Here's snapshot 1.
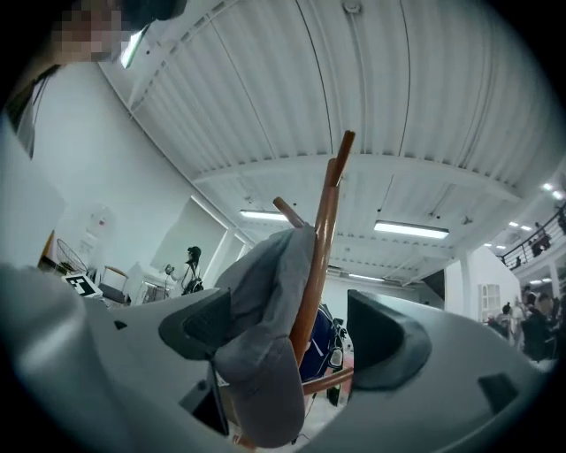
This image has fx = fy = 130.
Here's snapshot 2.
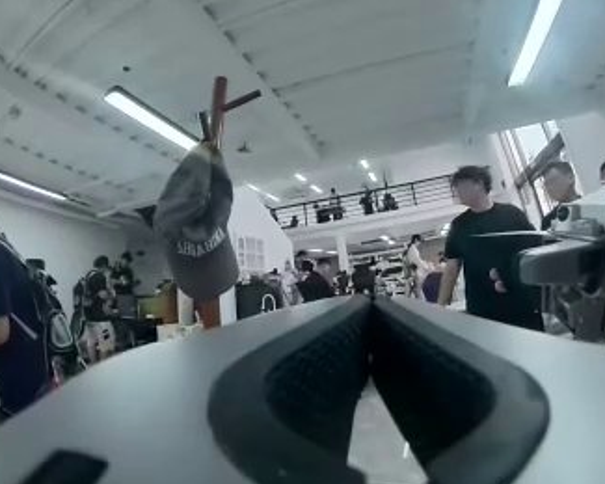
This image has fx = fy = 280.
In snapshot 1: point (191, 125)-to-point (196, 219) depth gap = 1.45 meters
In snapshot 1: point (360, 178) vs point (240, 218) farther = Point (240, 218)
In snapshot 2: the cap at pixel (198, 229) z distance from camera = 0.46 meters
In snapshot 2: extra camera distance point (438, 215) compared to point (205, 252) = 3.61 meters
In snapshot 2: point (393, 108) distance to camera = 2.64 meters
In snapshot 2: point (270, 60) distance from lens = 1.92 meters
